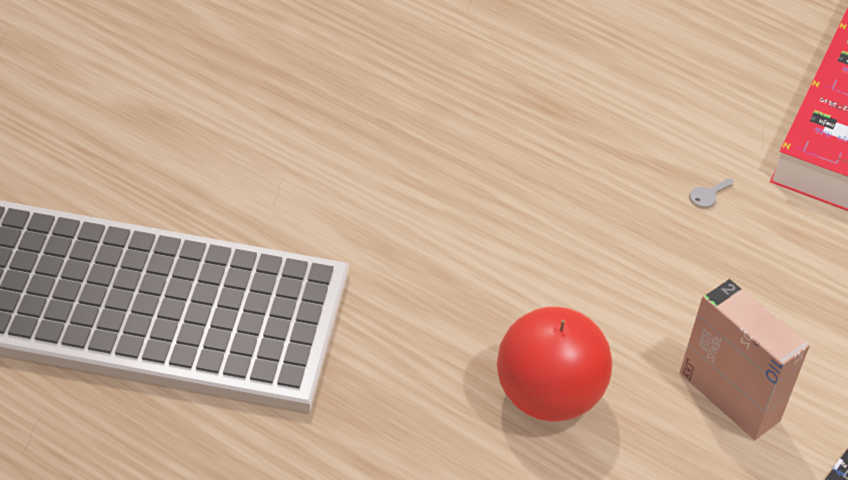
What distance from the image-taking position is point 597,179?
52.20 inches

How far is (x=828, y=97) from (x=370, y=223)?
38.7cm

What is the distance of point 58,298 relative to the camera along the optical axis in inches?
46.84

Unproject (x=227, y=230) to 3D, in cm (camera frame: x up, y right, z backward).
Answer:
(0.7, -14.7, -126.4)

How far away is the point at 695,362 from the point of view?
118.0 cm

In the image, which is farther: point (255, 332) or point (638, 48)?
point (638, 48)

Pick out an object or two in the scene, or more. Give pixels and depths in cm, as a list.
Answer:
- key (707, 194): 131.8 cm

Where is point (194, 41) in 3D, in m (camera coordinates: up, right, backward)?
(0.165, -0.190, -1.400)

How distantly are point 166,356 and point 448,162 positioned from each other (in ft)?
0.960

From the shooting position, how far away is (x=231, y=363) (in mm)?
1160

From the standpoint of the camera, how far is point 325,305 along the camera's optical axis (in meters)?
1.204

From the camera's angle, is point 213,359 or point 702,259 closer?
point 213,359

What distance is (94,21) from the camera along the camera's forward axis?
140.8 centimetres

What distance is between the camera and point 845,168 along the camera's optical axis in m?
1.303

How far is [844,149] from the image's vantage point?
1317 millimetres

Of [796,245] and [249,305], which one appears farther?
[796,245]

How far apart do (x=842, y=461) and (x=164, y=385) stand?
46.5 centimetres

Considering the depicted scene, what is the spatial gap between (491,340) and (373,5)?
14.62 inches
